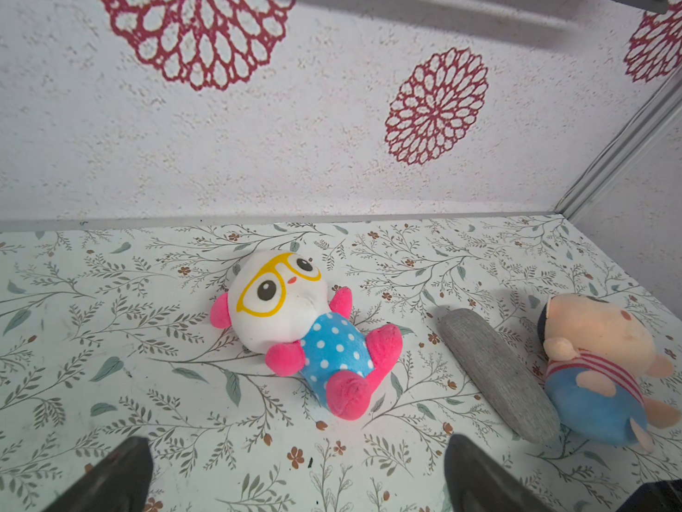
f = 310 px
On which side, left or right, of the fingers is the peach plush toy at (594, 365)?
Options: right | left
right
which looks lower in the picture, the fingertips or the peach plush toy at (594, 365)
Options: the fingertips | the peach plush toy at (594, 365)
the fingertips
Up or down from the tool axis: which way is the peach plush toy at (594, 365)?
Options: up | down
down
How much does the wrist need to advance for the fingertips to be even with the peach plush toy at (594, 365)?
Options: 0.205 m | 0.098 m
0.205 m
